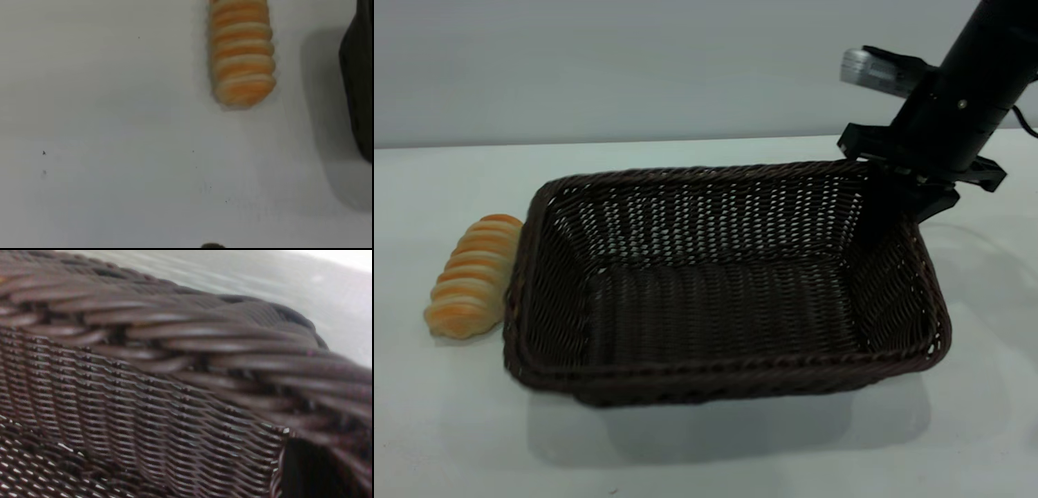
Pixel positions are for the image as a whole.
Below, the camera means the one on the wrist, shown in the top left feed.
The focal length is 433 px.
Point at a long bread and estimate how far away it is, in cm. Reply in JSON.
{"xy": [243, 50], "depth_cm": 43.3}
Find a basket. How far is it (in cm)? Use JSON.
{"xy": [358, 85], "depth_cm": 39.4}
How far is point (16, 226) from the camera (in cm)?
43.0
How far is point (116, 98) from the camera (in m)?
0.46
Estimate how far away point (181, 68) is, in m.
0.47
